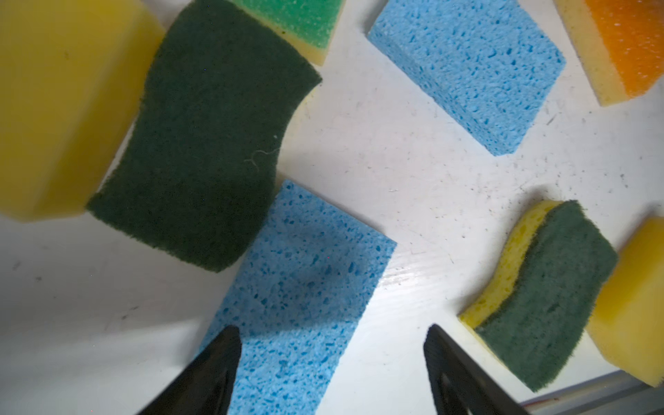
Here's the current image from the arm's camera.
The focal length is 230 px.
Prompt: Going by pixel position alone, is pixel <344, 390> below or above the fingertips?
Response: below

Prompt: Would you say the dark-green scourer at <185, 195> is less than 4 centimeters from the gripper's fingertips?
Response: no

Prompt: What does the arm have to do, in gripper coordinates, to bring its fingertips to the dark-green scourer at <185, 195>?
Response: left 6.6 centimeters, up 4.2 centimeters and forward 3.8 centimeters

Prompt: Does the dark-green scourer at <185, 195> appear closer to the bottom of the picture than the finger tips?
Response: no

